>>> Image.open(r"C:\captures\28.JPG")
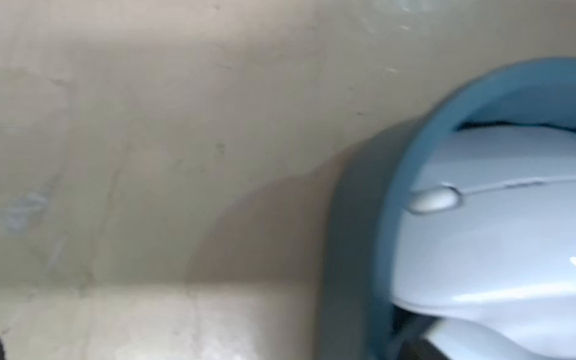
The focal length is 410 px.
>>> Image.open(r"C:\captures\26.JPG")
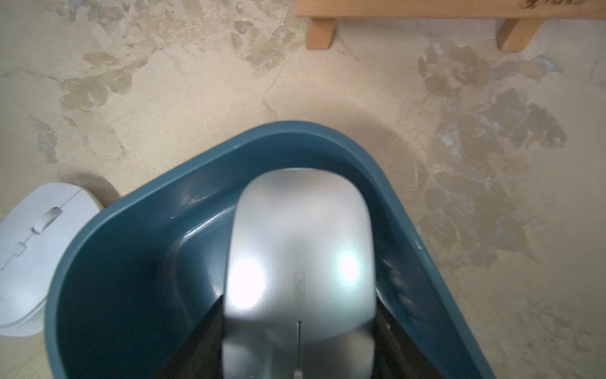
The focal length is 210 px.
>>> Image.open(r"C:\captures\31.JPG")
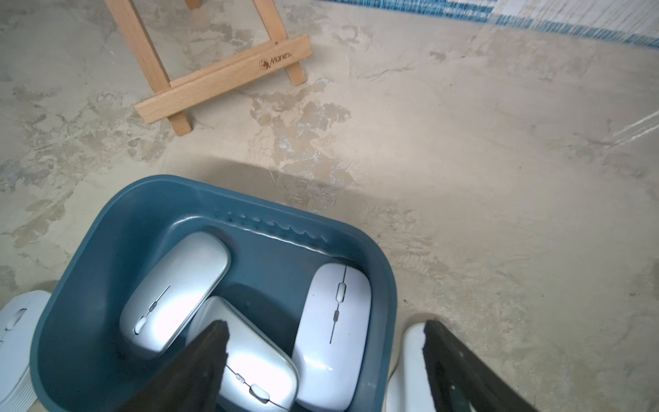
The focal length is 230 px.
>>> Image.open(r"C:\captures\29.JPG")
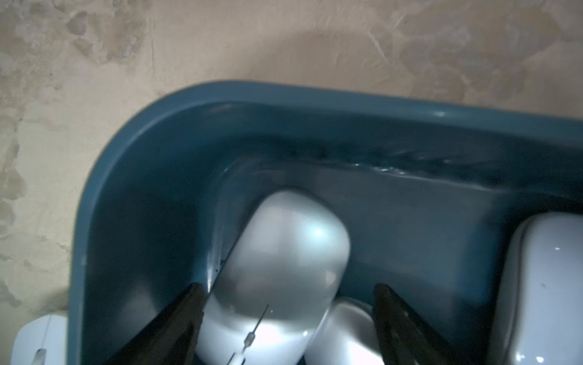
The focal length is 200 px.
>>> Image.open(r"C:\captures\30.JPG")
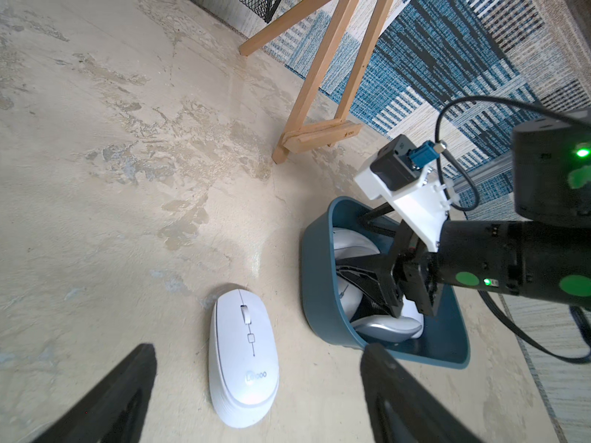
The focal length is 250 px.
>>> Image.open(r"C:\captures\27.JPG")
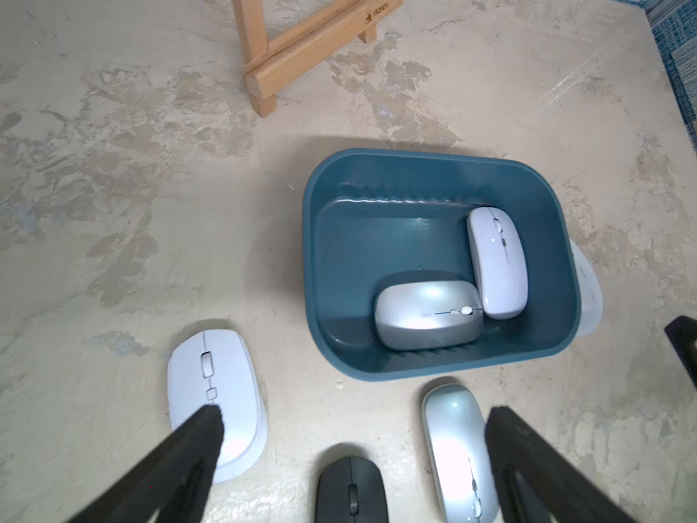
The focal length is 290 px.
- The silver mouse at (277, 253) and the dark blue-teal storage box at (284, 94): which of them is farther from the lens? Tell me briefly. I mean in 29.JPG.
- The silver mouse lies farther out.
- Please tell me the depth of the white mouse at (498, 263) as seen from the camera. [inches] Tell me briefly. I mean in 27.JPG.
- 11.2 inches, roughly.
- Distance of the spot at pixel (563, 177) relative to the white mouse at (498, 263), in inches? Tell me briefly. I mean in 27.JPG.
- Around 7.2 inches.
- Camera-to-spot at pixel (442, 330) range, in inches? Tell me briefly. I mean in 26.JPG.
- The depth is 4.1 inches.
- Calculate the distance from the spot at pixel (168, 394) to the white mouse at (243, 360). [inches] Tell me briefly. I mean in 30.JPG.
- My estimate is 2.3 inches.
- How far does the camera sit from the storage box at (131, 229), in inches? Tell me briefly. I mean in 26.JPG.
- Looks like 4.5 inches.
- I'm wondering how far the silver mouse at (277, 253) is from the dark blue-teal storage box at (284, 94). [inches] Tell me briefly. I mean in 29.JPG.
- Around 2.8 inches.
